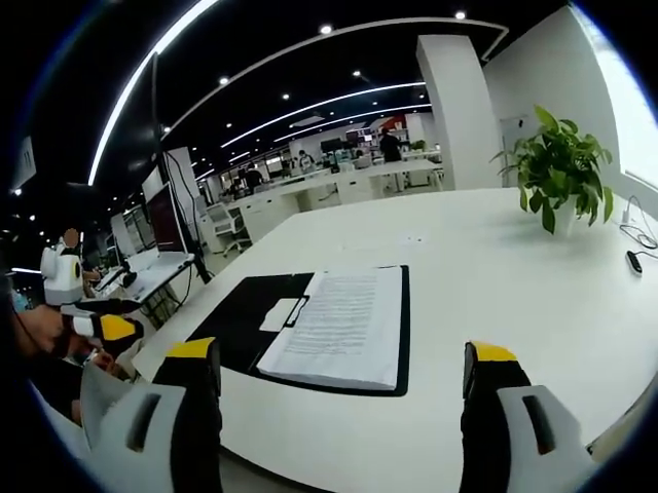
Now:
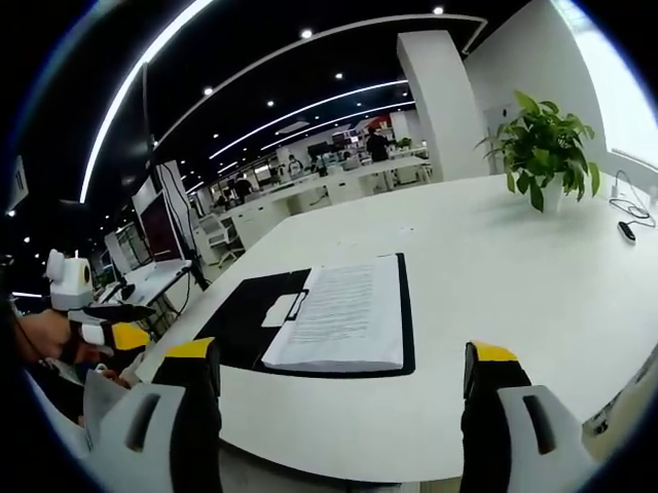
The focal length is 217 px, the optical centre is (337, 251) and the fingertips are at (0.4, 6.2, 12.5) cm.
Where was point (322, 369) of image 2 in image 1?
[317, 382]
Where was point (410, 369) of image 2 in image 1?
[403, 391]
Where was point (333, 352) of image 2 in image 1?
[328, 367]
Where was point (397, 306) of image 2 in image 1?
[396, 323]
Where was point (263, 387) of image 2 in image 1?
[258, 394]
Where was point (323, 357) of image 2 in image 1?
[318, 371]
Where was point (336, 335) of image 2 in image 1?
[333, 349]
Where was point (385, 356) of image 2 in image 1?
[379, 375]
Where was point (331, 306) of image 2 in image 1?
[330, 317]
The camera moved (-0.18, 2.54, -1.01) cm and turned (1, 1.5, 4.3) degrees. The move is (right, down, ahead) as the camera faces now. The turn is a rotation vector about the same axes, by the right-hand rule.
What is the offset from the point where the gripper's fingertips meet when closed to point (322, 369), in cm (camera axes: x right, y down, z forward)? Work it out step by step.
Match in image 1: (317, 382)
Lens distortion: too large to triangulate
Depth by eye ≈ 27.0 cm
Right of the camera ≈ -2.2 cm
Down from the camera ≈ 16.3 cm
From the fingertips = (right, down, depth) - fingertips = (-2.2, 16.3, 27.0) - (0.4, 6.2, 12.5) = (-2.6, 10.1, 14.5) cm
Between the fingers? no
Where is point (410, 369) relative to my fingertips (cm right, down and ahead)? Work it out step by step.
Match in image 1: (403, 391)
Lens distortion: too large to triangulate
Depth by eye ≈ 23.4 cm
Right of the camera ≈ 9.2 cm
Down from the camera ≈ 14.8 cm
From the fingertips = (right, down, depth) - fingertips = (9.2, 14.8, 23.4) - (0.4, 6.2, 12.5) = (8.8, 8.6, 10.9) cm
Between the fingers? no
